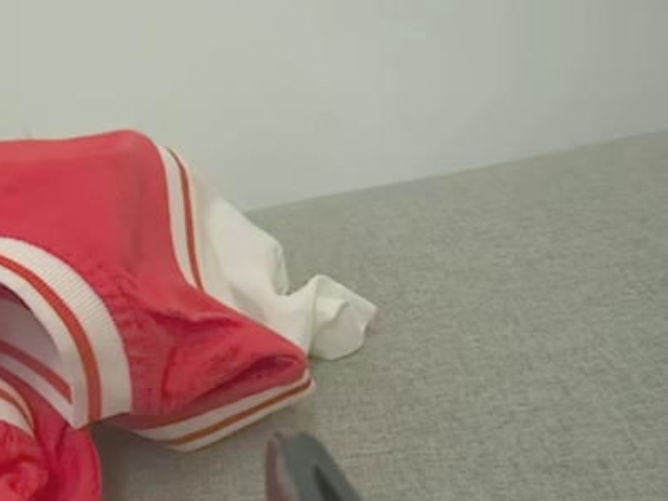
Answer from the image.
Is the separation between the spot at (123, 326) and the camera under 500 millimetres? yes
Say the depth of the spot at (303, 93). 617 millimetres
The spot at (374, 170) is further than the spot at (187, 417) by how much? 406 millimetres
Say how far the spot at (187, 417) is from the spot at (594, 128). 482 millimetres
